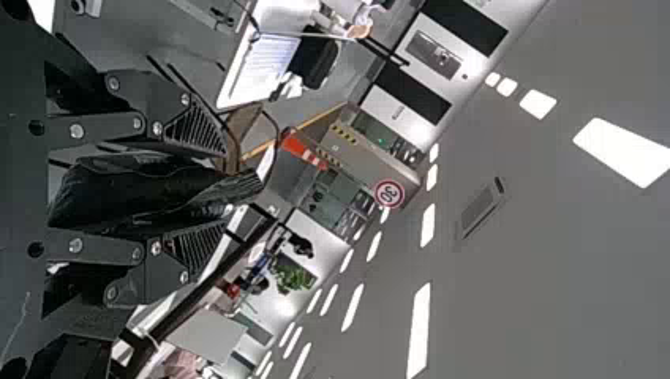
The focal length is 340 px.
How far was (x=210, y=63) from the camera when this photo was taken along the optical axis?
7.411 ft

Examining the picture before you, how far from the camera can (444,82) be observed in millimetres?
8810

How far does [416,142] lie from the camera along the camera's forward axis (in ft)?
30.760

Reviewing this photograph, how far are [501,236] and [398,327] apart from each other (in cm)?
169.6

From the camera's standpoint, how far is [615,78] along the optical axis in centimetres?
314.0

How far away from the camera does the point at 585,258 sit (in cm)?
213.8

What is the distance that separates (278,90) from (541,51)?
19.404ft

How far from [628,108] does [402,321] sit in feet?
10.008

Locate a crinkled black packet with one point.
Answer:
(130, 190)

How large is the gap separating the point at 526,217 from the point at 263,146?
3.188m

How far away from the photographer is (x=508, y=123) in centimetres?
503.7

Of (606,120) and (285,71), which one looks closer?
(285,71)

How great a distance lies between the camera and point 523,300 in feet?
7.916

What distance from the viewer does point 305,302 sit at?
442.18 inches

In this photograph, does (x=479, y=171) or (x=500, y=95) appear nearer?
(x=479, y=171)

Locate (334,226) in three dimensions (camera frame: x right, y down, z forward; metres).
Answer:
(-0.052, 1.328, 11.704)

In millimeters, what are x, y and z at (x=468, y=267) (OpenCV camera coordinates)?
(1340, 808, 3442)

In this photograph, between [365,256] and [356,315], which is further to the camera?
[365,256]
